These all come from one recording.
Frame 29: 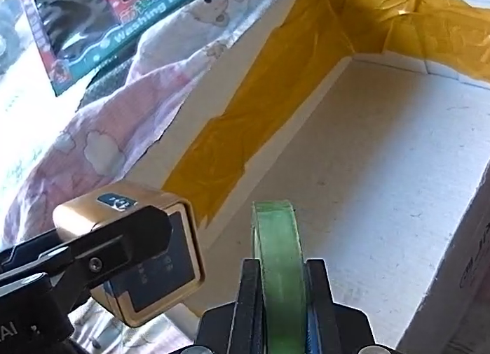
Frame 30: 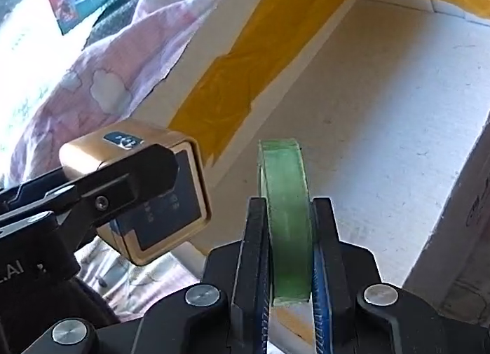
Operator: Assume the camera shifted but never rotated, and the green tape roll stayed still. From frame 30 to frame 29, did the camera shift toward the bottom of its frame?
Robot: no
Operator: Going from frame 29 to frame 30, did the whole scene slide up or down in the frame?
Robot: up
